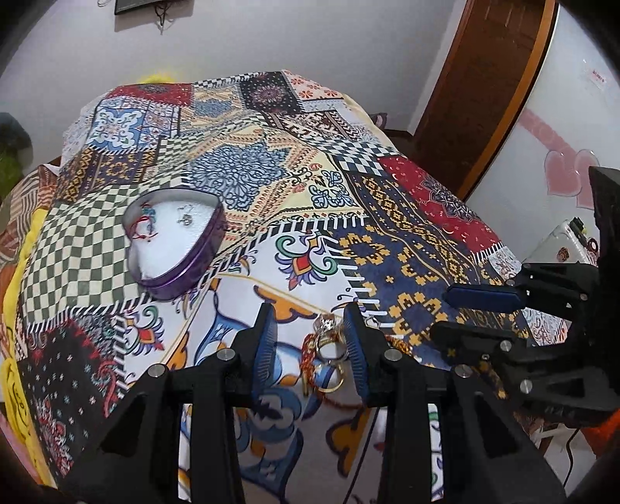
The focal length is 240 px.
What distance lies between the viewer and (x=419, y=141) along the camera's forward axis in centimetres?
185.2

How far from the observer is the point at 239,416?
0.100 meters

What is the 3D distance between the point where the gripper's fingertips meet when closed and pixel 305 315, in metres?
0.018

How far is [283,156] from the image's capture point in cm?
27.1

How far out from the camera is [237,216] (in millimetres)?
222

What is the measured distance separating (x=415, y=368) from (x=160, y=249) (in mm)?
195

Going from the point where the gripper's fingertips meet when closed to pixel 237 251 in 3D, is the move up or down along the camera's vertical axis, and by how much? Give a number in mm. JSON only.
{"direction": "up", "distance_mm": 33}

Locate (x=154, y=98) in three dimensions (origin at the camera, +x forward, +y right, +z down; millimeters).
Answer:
(407, -391, -377)

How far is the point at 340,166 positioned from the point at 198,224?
0.172m

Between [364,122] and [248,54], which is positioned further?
[248,54]

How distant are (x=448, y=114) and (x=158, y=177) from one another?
2.053 metres

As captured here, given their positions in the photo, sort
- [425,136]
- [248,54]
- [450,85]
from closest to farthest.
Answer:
[248,54] < [450,85] < [425,136]

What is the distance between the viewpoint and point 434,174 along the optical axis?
1776 mm

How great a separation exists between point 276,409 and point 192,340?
8.0 centimetres

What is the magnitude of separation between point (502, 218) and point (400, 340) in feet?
3.841

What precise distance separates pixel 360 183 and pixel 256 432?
260 mm

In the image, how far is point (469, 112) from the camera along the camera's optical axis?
128.7 centimetres

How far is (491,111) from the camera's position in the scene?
1.112m

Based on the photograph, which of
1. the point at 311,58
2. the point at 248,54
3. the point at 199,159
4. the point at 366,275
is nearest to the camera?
the point at 366,275

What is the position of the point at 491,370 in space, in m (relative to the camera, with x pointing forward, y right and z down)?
(0.106, 0.117, 0.078)

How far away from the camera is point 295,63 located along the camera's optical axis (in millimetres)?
1098

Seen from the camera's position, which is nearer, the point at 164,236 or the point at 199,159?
the point at 164,236

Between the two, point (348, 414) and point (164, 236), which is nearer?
point (348, 414)

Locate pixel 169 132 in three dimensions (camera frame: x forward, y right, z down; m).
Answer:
(0.378, -0.285, -0.238)

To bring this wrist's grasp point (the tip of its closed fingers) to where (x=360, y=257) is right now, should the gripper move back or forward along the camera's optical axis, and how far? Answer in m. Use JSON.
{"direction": "forward", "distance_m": 0.054}

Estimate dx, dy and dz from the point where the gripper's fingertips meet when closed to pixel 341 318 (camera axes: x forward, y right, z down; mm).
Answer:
(17, 20, 9)

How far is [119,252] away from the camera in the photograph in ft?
0.600
